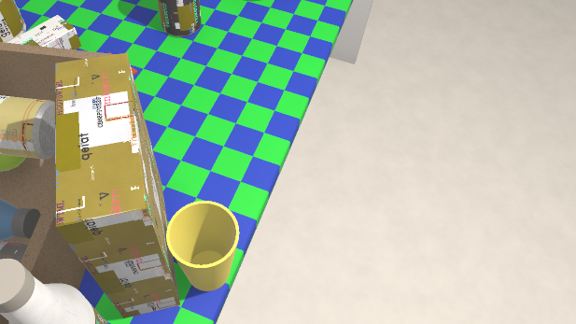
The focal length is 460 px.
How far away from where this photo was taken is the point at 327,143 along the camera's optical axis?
140.2 cm

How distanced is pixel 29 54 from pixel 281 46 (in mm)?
376

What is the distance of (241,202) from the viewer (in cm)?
59.0

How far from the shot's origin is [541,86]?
1.610 meters

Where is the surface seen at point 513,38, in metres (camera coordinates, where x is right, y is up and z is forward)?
(0.820, 0.450, 1.735)

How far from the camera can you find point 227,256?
1.451 ft

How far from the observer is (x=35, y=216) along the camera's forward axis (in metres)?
0.459

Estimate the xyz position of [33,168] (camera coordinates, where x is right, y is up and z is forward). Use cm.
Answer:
(-33.4, -0.9, 58.4)

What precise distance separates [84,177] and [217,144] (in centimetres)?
31.4

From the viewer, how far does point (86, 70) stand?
384 millimetres

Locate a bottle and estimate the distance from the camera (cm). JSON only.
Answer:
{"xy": [50, 323], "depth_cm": 32.9}

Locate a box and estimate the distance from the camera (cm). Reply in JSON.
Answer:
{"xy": [111, 185], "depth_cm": 32.7}

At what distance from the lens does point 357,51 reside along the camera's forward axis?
154.9cm

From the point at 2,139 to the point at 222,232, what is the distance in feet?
0.836

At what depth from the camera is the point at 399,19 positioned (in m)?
1.747
